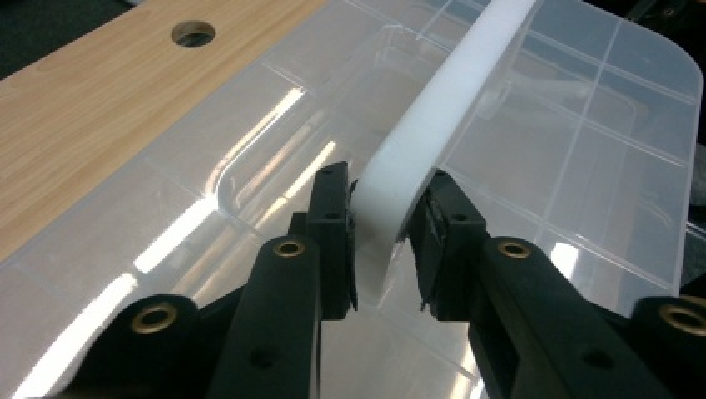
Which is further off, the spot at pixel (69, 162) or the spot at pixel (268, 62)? spot at pixel (268, 62)
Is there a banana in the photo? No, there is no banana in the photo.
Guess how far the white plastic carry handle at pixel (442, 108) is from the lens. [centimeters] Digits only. 11.0
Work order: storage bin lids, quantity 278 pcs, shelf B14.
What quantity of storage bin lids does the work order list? The work order lists 278 pcs.
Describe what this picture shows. A black two-fingered gripper with brass-coloured rings at its joints is positioned around a white plastic strip above a clear plastic surface, next to a light wooden surface with a round hole.
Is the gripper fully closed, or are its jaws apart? The jaws are apart, with a white strip between them.
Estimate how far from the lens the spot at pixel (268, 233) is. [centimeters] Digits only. 30.5
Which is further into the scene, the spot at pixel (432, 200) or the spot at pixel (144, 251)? spot at pixel (144, 251)
